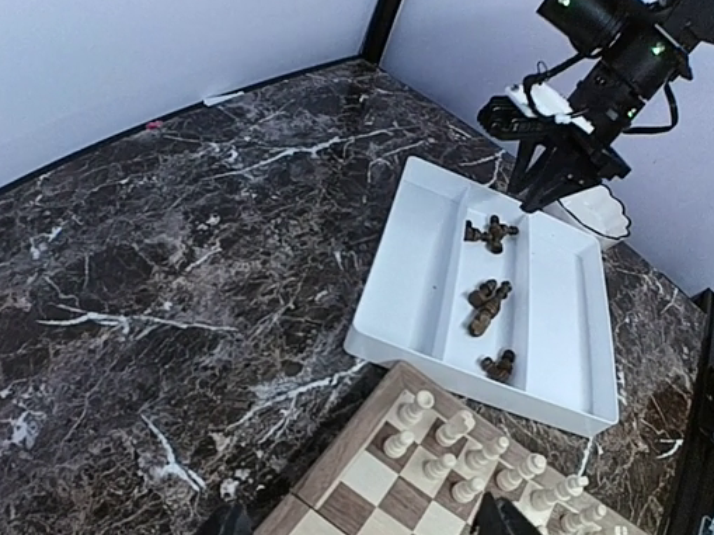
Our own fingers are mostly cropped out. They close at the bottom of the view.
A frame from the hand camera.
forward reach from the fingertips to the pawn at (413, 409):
20.7 cm.
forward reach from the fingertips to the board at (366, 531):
12.9 cm.
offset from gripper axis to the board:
Right 0.6 cm; down 18.6 cm.
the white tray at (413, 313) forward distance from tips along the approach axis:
32.9 cm.
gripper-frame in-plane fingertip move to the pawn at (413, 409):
Right 4.0 cm; down 14.3 cm.
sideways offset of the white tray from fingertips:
Right 5.2 cm.
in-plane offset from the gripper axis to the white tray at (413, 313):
Right 5.2 cm; down 13.1 cm.
